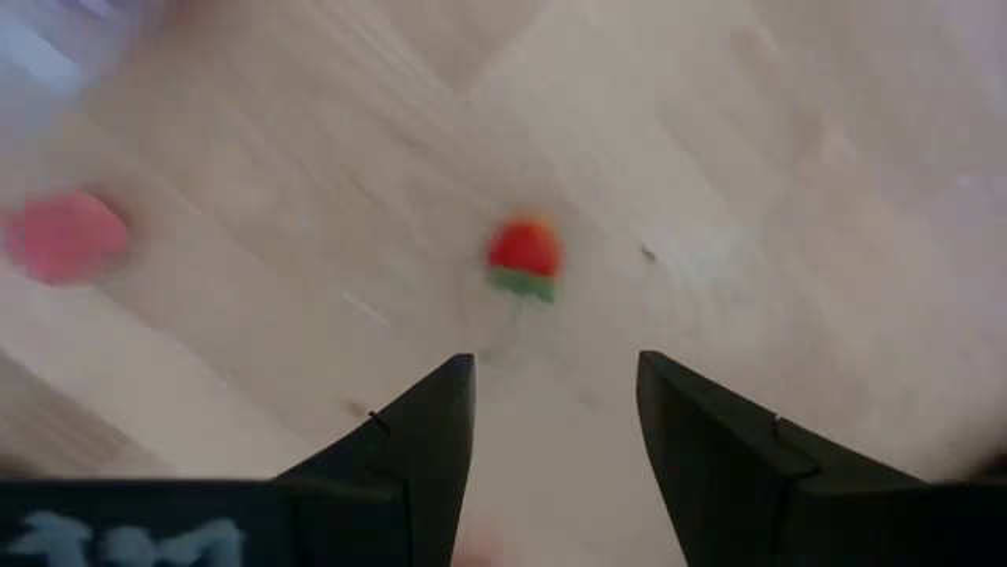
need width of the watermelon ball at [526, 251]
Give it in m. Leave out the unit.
0.028

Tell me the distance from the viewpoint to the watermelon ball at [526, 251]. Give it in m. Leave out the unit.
0.189

